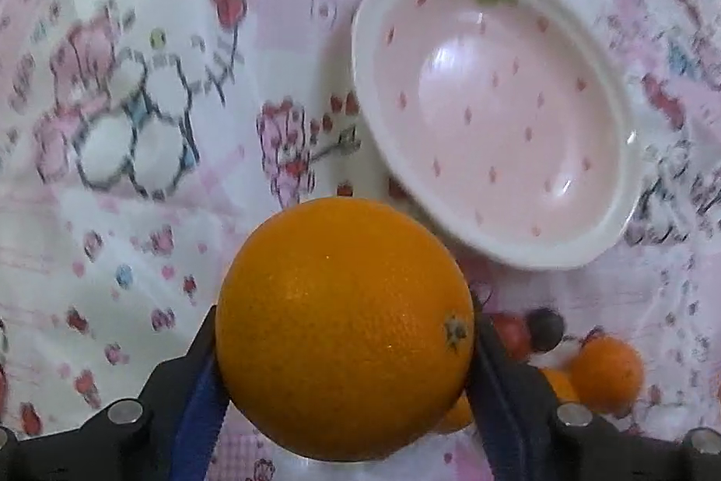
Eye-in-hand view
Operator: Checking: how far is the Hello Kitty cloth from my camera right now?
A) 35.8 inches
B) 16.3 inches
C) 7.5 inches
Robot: C
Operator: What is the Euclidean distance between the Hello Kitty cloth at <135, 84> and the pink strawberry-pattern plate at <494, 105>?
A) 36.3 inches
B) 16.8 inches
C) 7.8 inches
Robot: C
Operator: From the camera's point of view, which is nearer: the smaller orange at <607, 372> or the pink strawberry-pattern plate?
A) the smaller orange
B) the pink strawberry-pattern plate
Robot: A
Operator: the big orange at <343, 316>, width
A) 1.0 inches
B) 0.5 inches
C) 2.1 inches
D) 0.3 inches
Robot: C
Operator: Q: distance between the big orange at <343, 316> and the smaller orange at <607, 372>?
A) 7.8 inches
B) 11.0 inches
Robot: A
